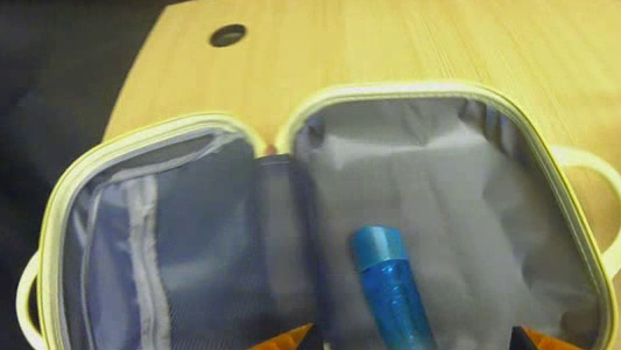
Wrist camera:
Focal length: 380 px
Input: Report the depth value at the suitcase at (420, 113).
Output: about 12.5 inches
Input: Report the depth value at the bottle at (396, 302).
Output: about 9.9 inches
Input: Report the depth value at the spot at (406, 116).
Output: about 12.6 inches
